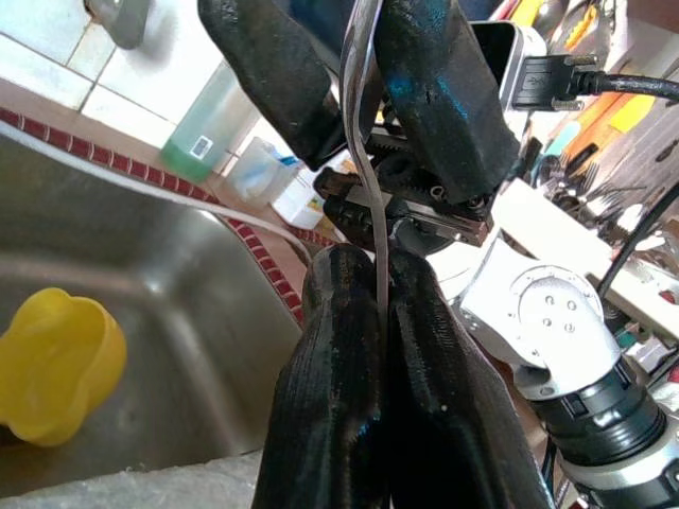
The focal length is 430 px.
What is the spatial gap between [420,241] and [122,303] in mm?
453

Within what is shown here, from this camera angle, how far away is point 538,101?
0.160 metres

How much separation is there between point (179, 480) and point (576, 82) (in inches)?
8.53

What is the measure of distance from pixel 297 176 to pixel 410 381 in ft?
1.991

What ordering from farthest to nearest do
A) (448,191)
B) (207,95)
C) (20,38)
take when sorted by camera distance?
(207,95) → (20,38) → (448,191)

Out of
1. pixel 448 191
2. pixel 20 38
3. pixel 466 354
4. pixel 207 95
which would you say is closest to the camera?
pixel 466 354

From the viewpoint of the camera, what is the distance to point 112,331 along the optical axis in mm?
357

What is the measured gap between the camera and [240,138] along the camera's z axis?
596 mm

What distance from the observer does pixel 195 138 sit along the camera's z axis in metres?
0.496

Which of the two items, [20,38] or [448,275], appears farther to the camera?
[20,38]

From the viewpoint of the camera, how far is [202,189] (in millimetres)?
534

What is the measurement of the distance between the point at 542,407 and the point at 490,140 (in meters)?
0.186

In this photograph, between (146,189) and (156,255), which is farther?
(156,255)

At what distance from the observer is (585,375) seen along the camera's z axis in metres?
0.217

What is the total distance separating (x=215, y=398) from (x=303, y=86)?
16.68 inches

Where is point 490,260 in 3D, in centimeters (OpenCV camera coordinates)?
(7.4, 0.4, 21.4)

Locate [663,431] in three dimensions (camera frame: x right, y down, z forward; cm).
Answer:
(16.4, 9.2, 21.9)

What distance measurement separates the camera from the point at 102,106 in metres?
0.466

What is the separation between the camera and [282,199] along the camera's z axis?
65.5 centimetres

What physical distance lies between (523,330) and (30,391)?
38.1cm

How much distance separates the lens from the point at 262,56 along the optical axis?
4.89 inches

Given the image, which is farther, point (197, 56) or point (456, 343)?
point (197, 56)

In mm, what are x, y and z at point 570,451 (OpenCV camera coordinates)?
(124, 109, 232)
